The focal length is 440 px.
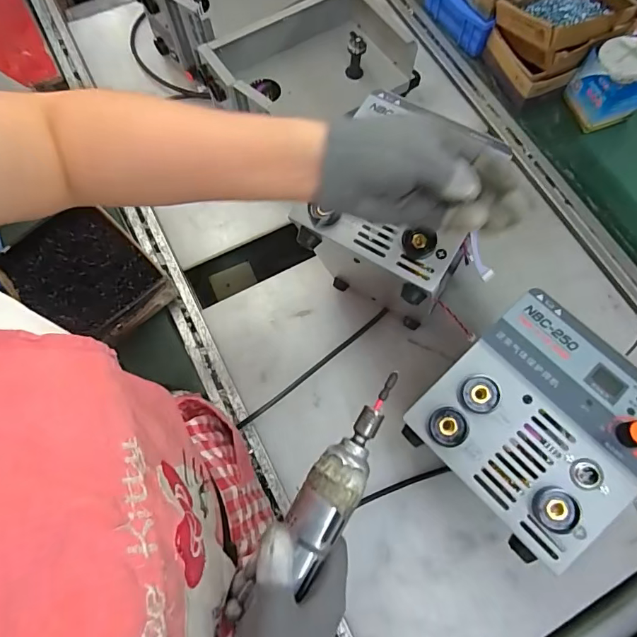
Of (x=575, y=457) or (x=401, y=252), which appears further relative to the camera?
(x=401, y=252)

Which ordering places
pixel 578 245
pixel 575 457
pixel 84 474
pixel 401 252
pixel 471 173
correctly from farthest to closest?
pixel 578 245, pixel 401 252, pixel 575 457, pixel 471 173, pixel 84 474

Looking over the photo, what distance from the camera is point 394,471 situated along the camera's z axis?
1.968 feet

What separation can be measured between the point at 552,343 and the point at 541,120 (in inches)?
23.35

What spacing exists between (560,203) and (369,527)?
60.1 cm

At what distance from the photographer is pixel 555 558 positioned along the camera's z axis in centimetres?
32.4

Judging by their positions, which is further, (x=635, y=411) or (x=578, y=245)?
(x=578, y=245)

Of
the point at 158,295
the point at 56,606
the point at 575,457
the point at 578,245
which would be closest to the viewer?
the point at 56,606

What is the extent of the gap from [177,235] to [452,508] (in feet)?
1.87

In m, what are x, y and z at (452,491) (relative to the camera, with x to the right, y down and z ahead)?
(0.177, 0.229, 0.591)

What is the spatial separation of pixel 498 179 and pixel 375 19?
1.841 ft

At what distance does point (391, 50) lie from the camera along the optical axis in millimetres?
686

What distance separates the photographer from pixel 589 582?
55.8 cm

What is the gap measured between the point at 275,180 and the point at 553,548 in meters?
0.33

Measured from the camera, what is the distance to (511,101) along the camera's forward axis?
78.4 cm

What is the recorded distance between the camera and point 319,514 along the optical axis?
315 mm

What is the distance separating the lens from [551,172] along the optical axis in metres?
0.75

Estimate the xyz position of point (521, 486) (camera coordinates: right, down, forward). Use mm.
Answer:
(155, 128, 339)

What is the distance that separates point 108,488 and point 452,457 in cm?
24.6

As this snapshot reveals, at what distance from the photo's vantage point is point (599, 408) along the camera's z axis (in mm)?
346

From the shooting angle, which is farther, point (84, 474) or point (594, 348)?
point (594, 348)

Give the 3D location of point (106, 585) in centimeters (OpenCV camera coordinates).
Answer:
(-9.6, 12.1, 20.5)

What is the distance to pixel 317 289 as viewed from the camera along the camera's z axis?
2.232ft
